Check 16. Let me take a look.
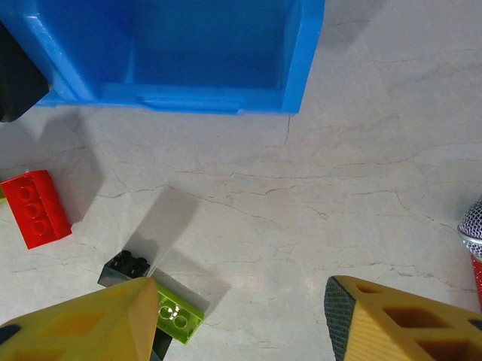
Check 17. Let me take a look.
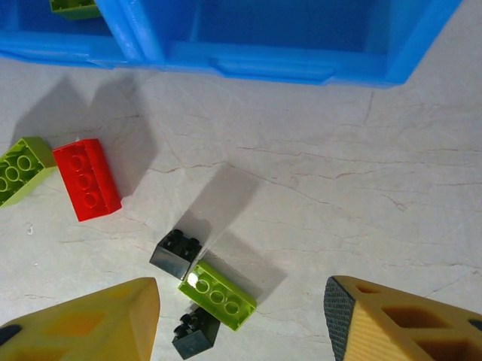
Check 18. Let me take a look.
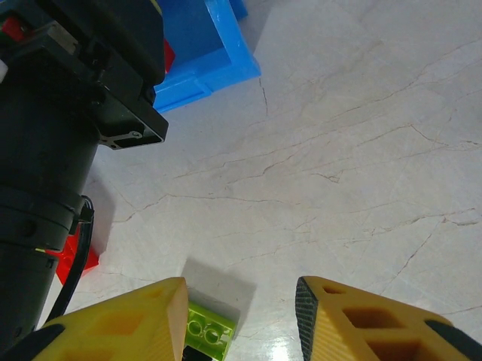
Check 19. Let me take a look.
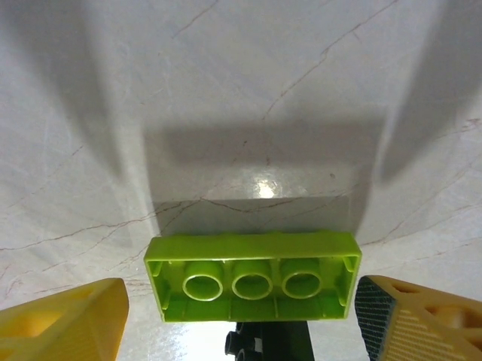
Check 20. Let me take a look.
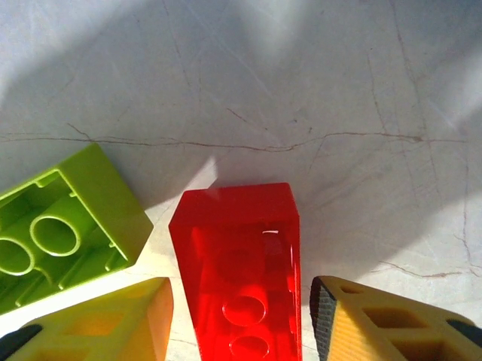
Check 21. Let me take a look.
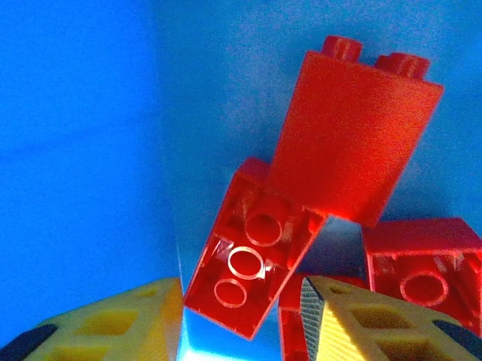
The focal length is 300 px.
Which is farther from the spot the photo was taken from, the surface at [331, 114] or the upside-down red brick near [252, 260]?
the upside-down red brick near [252, 260]
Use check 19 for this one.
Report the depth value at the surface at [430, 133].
80 mm
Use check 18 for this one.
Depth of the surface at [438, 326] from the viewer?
61 mm
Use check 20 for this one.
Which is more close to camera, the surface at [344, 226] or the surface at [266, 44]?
the surface at [266, 44]
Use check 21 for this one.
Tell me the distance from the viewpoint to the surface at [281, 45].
97 mm
